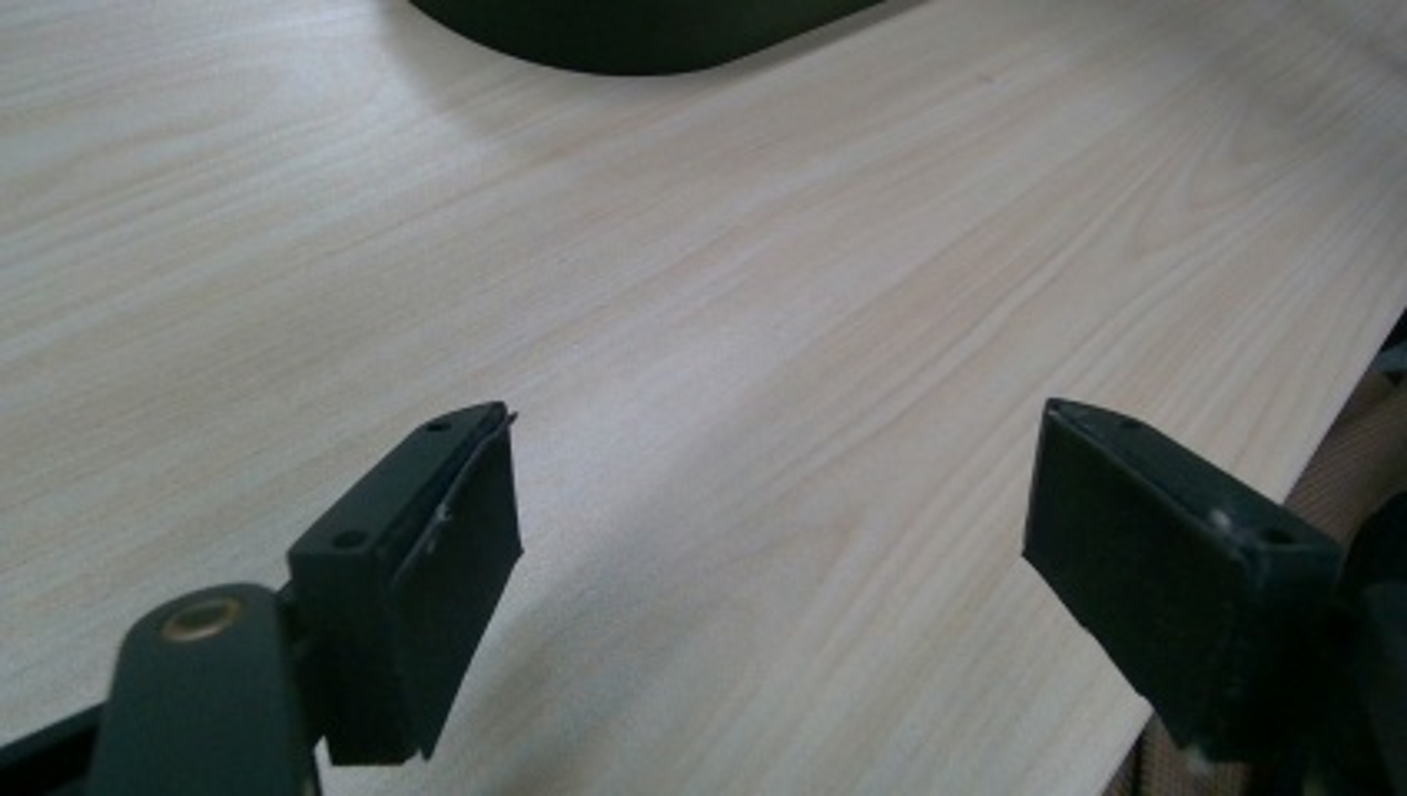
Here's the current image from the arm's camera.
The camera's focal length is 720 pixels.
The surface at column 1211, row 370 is 0.0 inches above the work surface.
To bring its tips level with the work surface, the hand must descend 1.7 inches.
